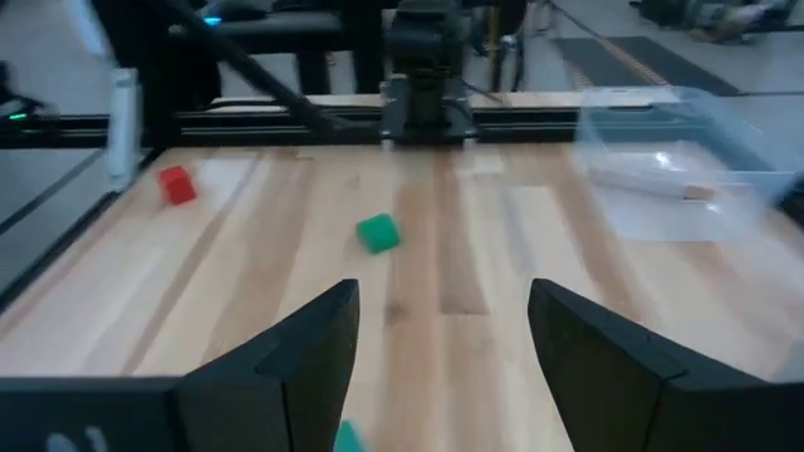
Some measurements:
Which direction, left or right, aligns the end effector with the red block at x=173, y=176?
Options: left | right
left

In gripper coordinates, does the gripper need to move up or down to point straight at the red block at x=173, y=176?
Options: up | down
down

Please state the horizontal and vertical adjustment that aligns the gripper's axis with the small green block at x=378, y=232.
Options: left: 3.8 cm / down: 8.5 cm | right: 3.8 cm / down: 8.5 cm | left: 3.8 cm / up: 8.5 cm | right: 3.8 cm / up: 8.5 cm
left: 3.8 cm / down: 8.5 cm

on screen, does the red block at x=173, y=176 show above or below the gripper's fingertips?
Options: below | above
above

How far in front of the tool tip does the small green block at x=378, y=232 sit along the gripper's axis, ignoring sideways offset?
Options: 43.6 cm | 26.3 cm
26.3 cm

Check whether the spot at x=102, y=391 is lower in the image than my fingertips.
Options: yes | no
yes

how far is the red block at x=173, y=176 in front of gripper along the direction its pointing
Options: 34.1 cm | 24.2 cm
34.1 cm

